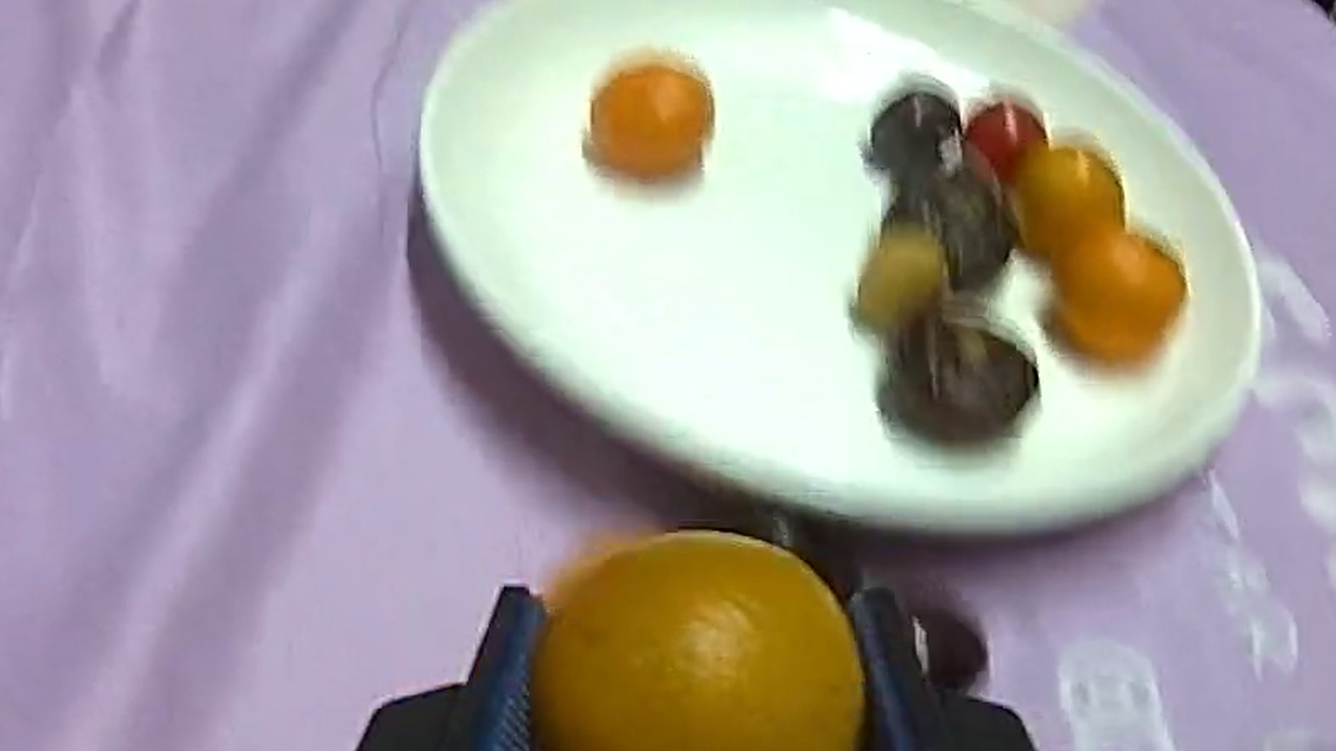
<question>Planning a pinch grasp on the dark wrinkled fruit at [959, 378]: how wide is it?</question>
<answer>3.6 centimeters</answer>
<question>Between the yellow fruit at [695, 667] and the white plate at [687, 308], which is at greater depth?</question>
<answer>the white plate</answer>
<question>How far away does the dark wrinkled fruit at [959, 378] sit from the point where this was shot?</question>
<answer>25.0 centimeters</answer>
<question>Any idea how far the dark wrinkled fruit at [959, 378] is from the white plate at [687, 308]?</question>
<answer>7.6 centimeters</answer>
